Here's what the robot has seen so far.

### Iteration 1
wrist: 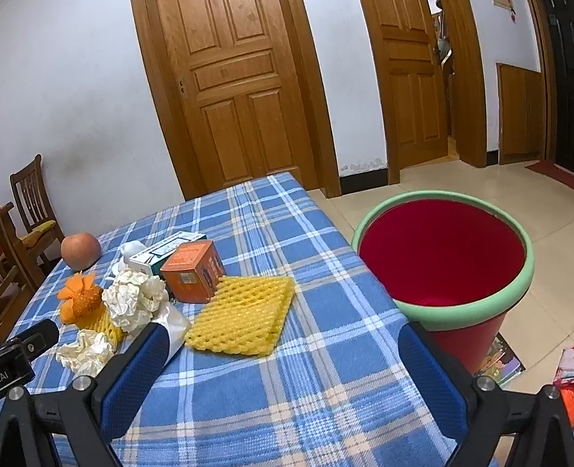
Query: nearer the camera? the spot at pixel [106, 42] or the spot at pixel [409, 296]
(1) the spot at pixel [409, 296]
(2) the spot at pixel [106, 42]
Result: 1
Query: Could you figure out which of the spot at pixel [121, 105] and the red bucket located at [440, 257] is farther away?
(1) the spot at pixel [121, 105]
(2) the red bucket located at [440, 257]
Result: 1
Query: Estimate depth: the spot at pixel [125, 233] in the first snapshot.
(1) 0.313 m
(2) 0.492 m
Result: 2

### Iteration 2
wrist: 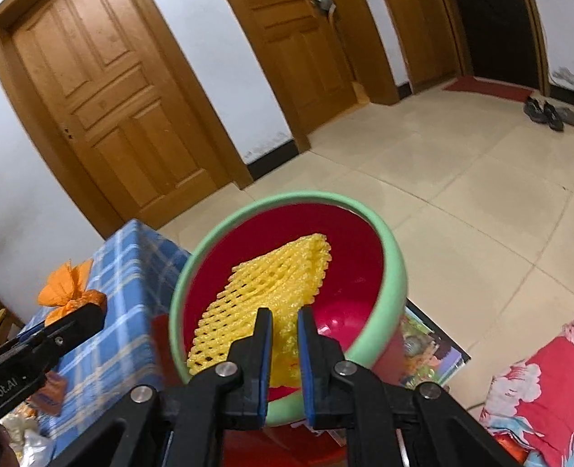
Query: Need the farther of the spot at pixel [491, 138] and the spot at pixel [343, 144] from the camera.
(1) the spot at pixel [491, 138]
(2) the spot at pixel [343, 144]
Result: 2
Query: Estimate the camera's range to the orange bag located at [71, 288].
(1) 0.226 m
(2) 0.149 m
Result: 2
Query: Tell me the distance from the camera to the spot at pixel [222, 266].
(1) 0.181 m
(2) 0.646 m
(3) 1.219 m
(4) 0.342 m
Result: 4

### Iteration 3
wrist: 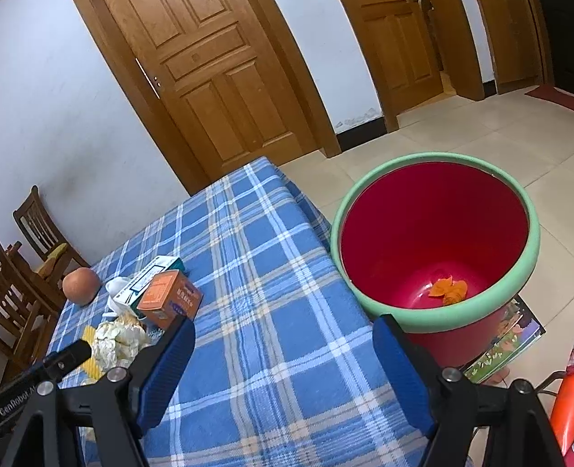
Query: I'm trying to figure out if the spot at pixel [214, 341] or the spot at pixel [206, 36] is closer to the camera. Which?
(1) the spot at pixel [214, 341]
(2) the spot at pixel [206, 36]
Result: 1
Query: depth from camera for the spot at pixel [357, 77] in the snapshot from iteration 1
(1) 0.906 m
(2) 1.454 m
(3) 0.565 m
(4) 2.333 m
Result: 2
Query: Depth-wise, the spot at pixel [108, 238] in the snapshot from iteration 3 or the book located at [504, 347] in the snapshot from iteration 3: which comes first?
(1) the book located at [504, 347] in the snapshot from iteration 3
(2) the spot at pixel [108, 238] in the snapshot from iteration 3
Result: 1
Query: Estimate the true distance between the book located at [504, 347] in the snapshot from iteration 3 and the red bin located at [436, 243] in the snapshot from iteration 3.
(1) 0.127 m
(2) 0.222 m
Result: 2
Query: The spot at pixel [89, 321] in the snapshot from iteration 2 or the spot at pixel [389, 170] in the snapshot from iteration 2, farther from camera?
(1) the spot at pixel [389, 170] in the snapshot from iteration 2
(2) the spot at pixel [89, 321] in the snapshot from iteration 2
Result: 1
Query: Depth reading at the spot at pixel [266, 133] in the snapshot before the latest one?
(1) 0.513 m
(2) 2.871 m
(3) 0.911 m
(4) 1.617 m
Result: 4
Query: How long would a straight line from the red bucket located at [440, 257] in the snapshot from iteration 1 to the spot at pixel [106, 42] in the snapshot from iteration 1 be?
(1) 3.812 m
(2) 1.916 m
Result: 2
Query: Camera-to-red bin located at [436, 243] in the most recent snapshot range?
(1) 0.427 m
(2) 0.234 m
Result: 1
